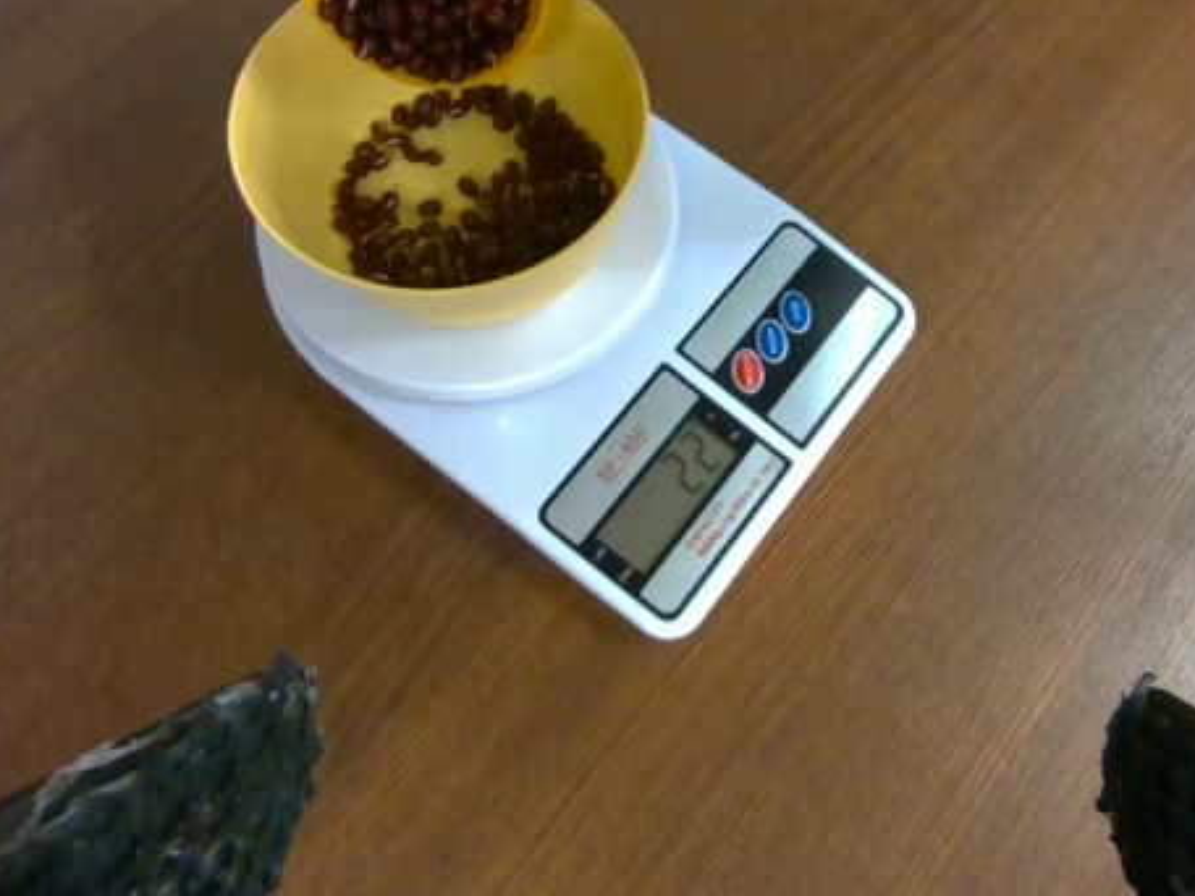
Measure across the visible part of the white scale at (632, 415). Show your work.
Physical span ≈ 15.1 cm
Edge pixels: (444, 471), (695, 145)
Span in the image = √((695 − 444)² + (471 − 145)²) = 411 px
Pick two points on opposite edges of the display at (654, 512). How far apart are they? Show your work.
Physical span ≈ 5.1 cm
Edge pixels: (622, 555), (714, 434)
Span in the image = √((714 − 622)² + (555 − 434)²) = 152 px
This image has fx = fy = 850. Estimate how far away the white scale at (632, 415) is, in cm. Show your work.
Distance = focal length × physical span / span in the image = 850 × 15.1 / 411 = 31.2 cm
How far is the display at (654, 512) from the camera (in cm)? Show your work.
Distance = focal length × physical span / span in the image = 850 × 5.1 / 152 = 28.5 cm
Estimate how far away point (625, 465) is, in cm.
28.1
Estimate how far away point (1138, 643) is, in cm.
29.4
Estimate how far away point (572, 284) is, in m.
0.274
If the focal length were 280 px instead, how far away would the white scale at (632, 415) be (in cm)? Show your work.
Distance = focal length × physical span / span in the image = 280 × 15.1 / 411 = 10.3 cm
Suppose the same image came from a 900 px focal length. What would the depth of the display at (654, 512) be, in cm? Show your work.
Distance = focal length × physical span / span in the image = 900 × 5.1 / 152 = 30.2 cm
